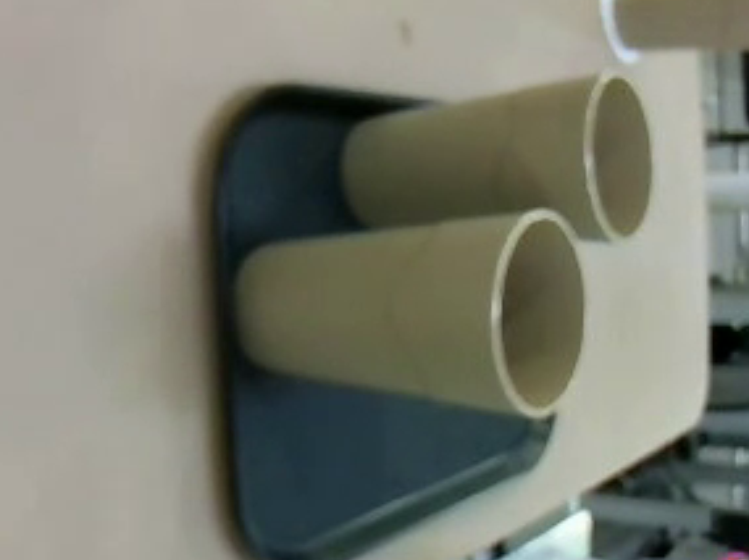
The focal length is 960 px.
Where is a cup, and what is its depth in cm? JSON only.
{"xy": [445, 311], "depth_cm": 37.9}
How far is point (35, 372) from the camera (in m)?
0.388
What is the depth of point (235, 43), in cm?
47.1
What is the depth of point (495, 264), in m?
0.369
